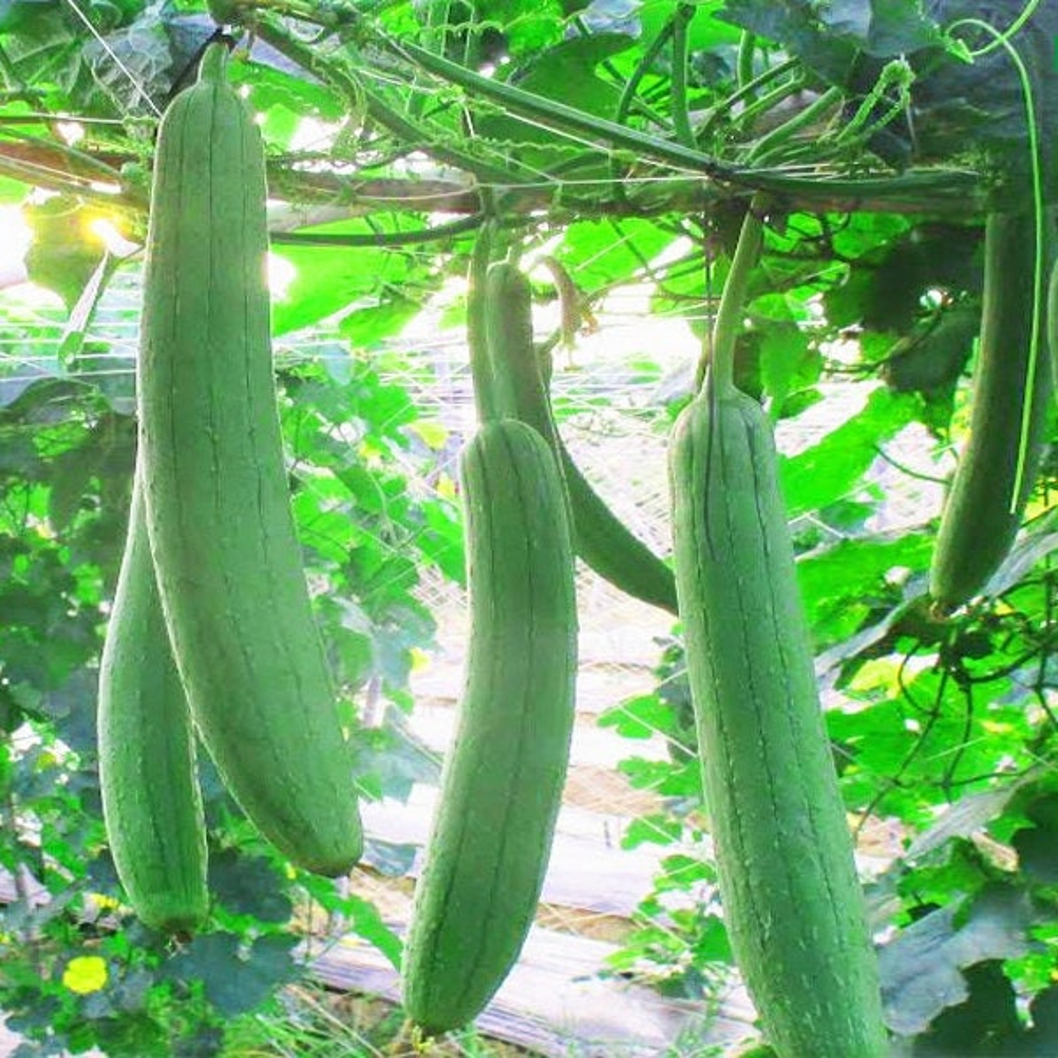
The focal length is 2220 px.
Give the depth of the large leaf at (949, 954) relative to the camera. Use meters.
1.364 meters

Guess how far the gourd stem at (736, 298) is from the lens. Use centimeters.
110.6 centimeters

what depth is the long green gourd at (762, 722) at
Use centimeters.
98.6 centimeters

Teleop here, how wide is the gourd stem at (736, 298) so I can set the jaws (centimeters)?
1.2 centimeters

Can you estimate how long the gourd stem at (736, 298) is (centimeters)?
9.8 centimeters

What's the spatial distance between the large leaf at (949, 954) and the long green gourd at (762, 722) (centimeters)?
44.5 centimeters

